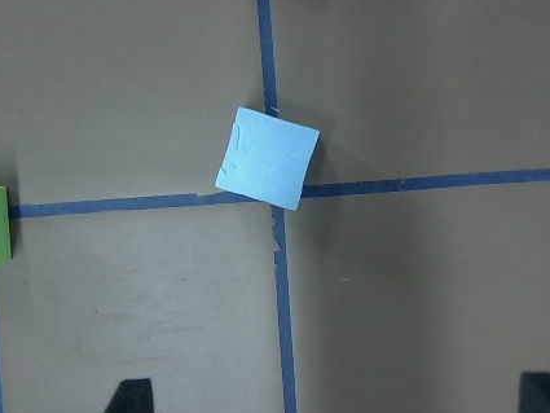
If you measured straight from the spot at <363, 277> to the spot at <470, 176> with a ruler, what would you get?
~11.8 cm
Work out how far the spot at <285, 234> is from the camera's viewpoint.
~48.7 cm
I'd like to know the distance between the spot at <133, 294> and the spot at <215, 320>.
~6.9 cm
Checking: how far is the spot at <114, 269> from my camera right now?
~49.3 cm
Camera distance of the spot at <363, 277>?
~48.9 cm
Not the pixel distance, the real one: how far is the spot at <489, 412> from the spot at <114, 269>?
~32.8 cm
